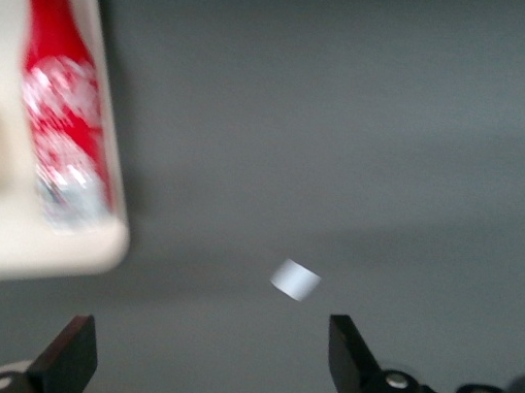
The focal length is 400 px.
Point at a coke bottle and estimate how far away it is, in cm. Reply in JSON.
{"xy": [59, 76], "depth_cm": 27.3}
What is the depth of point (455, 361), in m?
0.37
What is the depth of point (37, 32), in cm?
27.1
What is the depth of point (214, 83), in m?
0.32
